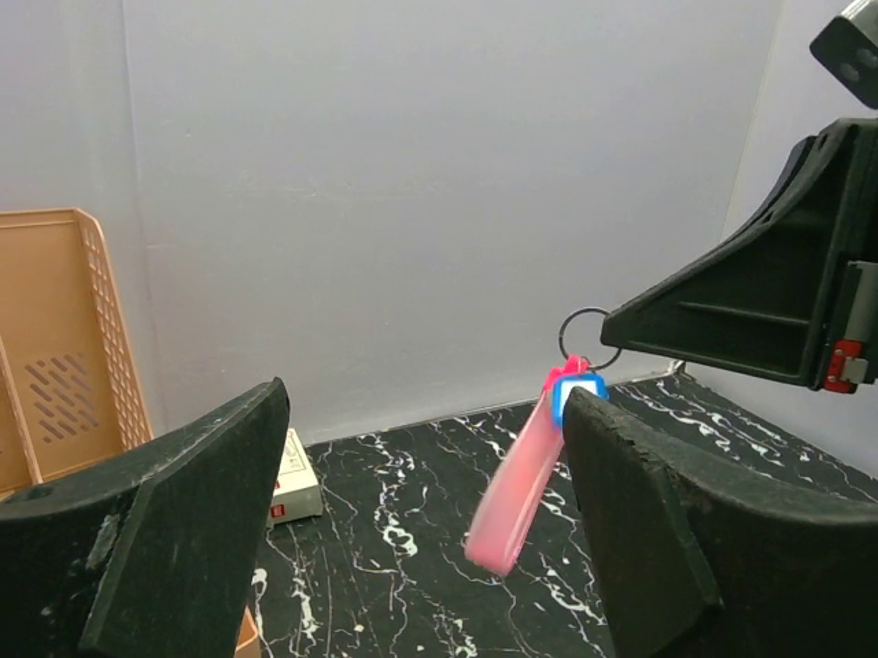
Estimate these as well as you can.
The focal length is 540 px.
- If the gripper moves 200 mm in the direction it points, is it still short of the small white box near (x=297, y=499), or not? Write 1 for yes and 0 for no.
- 0
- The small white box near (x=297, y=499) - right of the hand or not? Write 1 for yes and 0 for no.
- 0
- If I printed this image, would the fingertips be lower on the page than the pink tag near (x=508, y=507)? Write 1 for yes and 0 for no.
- 0
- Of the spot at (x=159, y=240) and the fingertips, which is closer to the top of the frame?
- The spot at (x=159, y=240)
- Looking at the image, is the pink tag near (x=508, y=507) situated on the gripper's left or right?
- Right
